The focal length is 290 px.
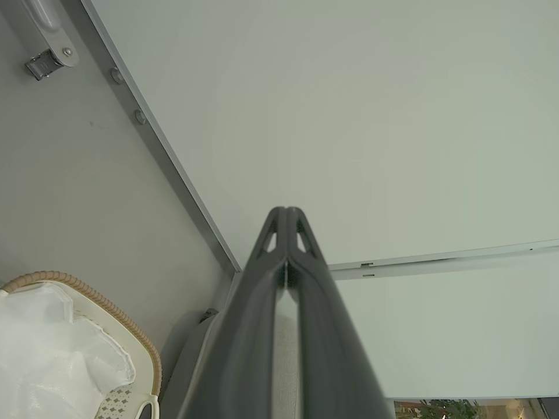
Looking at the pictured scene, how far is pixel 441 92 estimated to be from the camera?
0.53 metres

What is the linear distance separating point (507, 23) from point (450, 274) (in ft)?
2.13

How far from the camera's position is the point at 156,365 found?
1.512 ft

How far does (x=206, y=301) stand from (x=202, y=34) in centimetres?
71.1

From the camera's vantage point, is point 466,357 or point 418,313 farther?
point 466,357

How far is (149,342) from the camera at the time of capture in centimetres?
45.3

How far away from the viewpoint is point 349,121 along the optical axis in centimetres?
59.3

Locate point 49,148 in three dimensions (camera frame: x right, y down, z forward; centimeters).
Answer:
(-40.6, -10.9, 48.4)

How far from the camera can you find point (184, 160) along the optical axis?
70.5 cm

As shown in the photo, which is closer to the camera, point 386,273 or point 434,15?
point 434,15

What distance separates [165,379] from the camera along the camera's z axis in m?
0.66

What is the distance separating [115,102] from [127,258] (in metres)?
0.36

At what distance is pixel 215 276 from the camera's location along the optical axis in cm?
93.9

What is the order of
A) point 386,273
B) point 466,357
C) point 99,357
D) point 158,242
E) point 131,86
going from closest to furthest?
1. point 99,357
2. point 131,86
3. point 158,242
4. point 386,273
5. point 466,357

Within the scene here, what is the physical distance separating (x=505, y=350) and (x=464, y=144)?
2.994 feet

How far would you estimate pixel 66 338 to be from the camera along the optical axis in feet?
1.35

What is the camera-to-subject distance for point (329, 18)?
1.570 ft

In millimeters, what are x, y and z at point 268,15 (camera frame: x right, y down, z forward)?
(-18, -346, 488)

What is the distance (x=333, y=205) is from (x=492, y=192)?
1.208ft

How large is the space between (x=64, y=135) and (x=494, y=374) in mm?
1653

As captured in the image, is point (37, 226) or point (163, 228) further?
point (163, 228)

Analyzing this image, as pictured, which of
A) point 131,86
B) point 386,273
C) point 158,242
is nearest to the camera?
point 131,86

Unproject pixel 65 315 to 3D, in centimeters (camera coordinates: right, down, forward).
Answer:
(-29.1, 14.4, 37.8)
